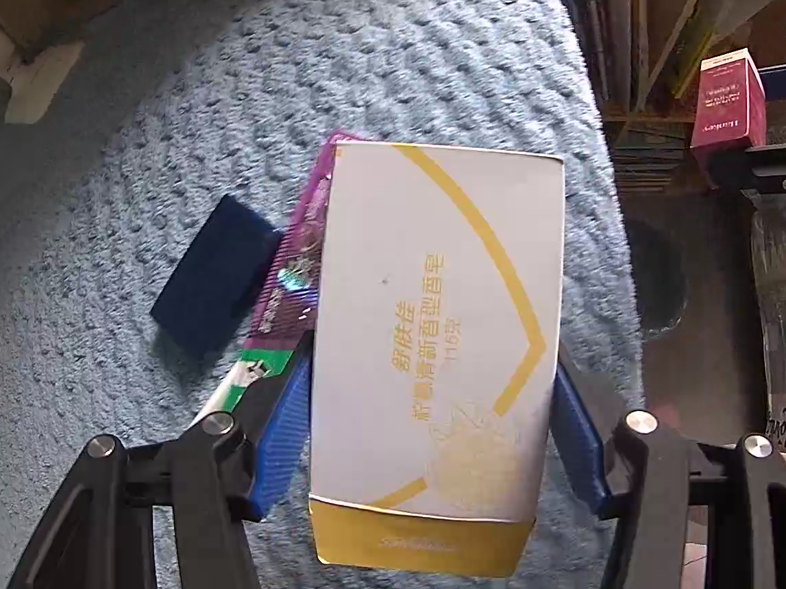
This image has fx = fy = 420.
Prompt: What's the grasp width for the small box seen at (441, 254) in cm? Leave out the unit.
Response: 6.3

